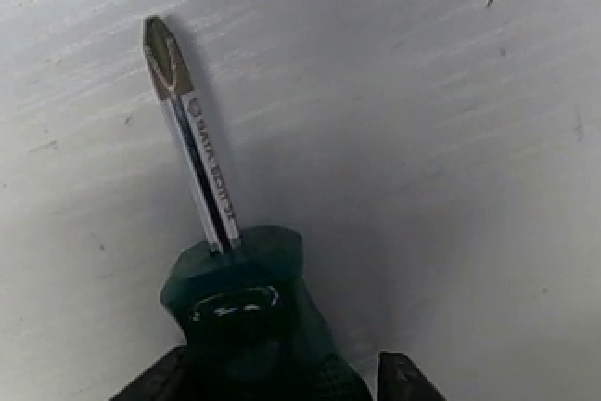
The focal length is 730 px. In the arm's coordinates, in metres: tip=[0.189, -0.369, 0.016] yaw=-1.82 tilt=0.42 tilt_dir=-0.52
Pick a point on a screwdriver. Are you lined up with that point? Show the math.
Screwdriver: at (266, 390)
Spot straight below the gripper: (289, 367)
Offset right in the image ≈ -0.005 m
Offset up in the image ≈ 0.010 m (measured parallel to the ground, though from here the point appears below the landing spot)
Image right, in the arm's axes = (cos(yaw), sin(yaw)) = (cos(-1.82), sin(-1.82)) = (-0.247, -0.969)
Image up, in the arm's axes = (-sin(yaw), cos(yaw)) = (0.969, -0.247)
Move = offset right × image right + offset up × image up = -0.005 × (-0.247, -0.969) + 0.010 × (0.969, -0.247) = (0.011, 0.002) m
New position = tip + move = (0.189, -0.369) + (0.011, 0.002) = (0.200, -0.367) m
Distance to move = √(0.011² + 0.002²) = 0.011 m
Lined up (within 0.02 m)? 0.011 < 0.02, so yes
